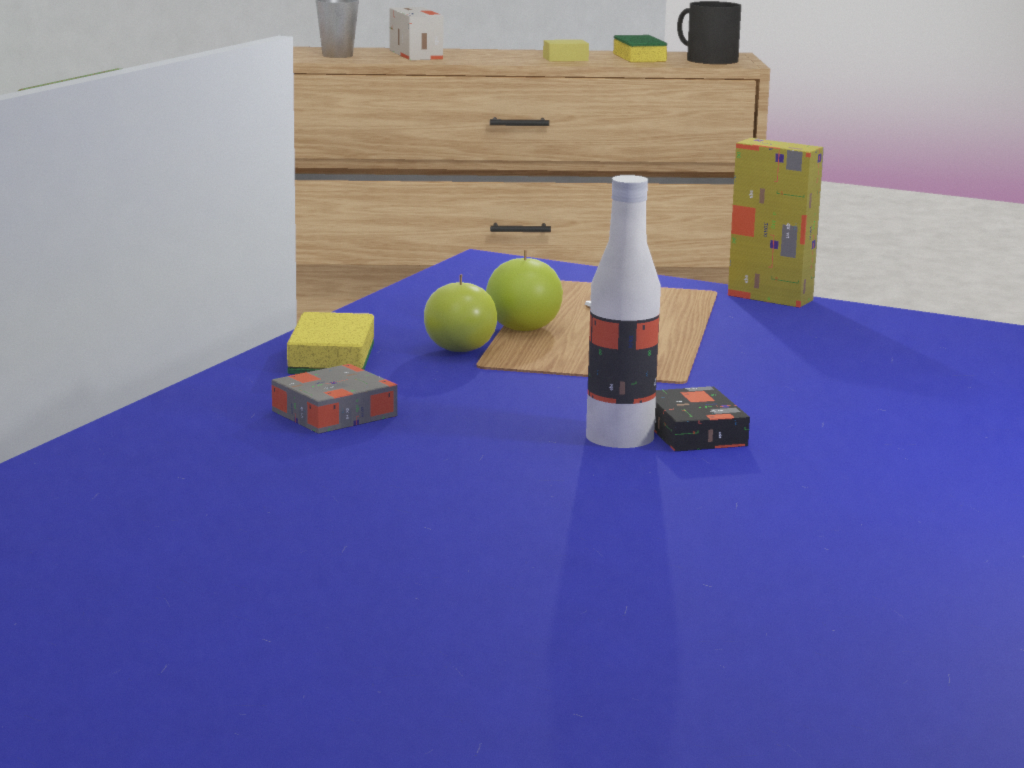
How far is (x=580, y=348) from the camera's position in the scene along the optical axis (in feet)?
6.54

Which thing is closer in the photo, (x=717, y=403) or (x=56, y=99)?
(x=717, y=403)

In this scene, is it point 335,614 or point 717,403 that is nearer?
point 335,614

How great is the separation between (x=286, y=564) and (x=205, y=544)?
0.07 meters

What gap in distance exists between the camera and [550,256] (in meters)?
3.41

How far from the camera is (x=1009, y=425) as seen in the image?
5.905 feet

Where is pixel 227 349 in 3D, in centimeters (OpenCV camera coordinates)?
(-34.6, -4.2, 241.0)

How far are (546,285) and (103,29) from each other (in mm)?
3928

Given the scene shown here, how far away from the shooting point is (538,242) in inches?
134.02

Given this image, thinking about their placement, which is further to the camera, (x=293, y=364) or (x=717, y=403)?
(x=293, y=364)

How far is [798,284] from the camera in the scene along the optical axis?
216.0 centimetres

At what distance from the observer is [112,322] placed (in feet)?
7.19

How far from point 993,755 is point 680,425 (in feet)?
1.83

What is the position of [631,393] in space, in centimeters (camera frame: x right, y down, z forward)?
(10.3, 0.8, 170.6)

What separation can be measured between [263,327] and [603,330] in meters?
0.87

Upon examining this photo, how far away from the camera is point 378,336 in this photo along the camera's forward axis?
79.90 inches

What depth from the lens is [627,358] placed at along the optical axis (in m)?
1.70

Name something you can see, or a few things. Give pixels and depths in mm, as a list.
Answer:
- bottle (624, 327): 1687 mm
- box (775, 221): 2156 mm
